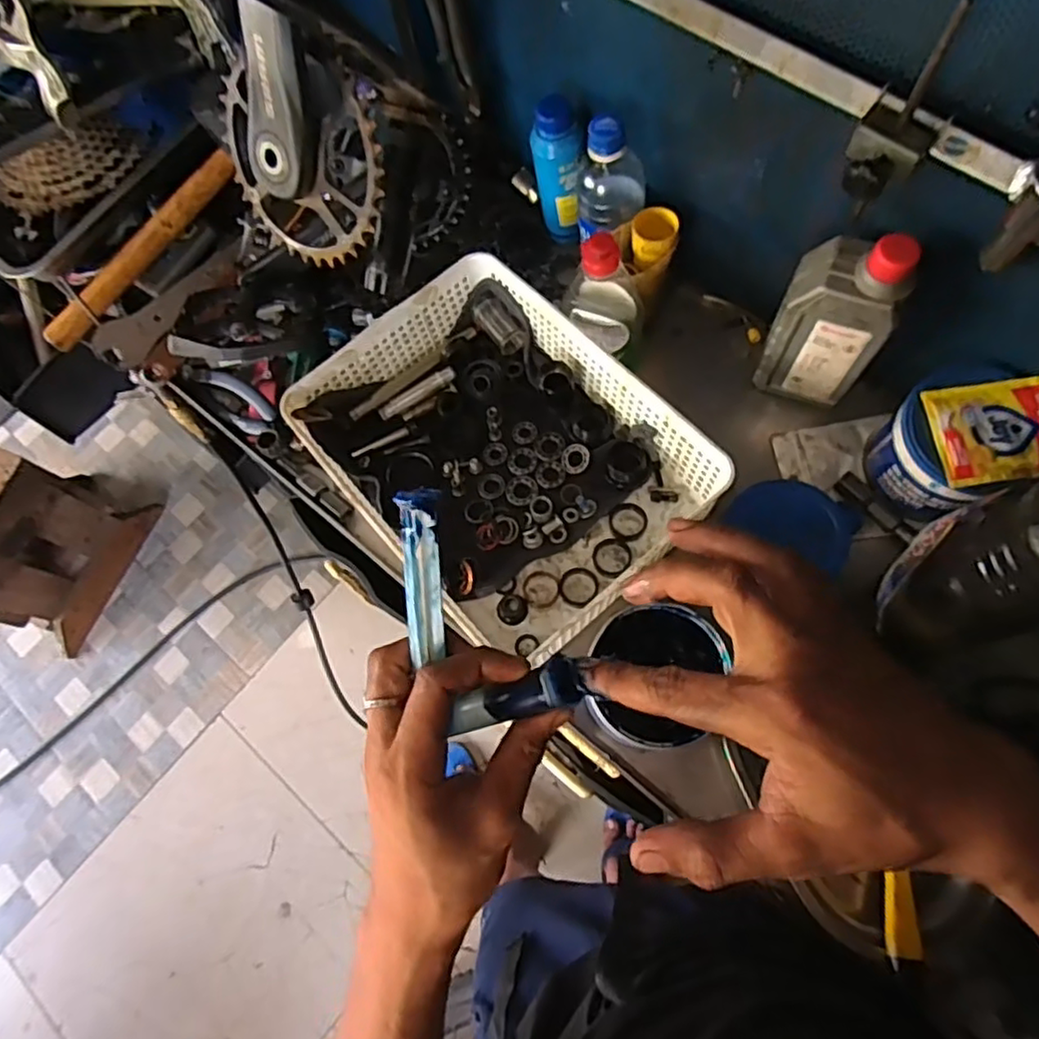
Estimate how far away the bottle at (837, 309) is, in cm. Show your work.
Opposite edges: (893, 232), (814, 404)
Physical span ≈ 15.4 cm
Apparent span = √((893 − 814)² + (404 − 232)²) = 189 px
Focal length ≈ 660 px
Distance = focal length × physical span / apparent span = 660 × 15.4 / 189 = 53.8 cm
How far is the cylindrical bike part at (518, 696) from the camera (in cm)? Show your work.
Opposite edges: (452, 709), (584, 677)
Physical span ≈ 6.7 cm
Apparent span = √((584 − 452)² + (709 − 677)²) = 136 px
Distance = focal length × physical span / apparent span = 660 × 6.7 / 136 = 32.5 cm
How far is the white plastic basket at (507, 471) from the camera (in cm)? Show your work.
Opposite edges: (351, 339), (611, 609)
Physical span ≈ 33.9 cm
Apparent span = √((611 − 351)² + (609 − 339)²) = 375 px
Distance = focal length × physical span / apparent span = 660 × 33.9 / 375 = 59.7 cm
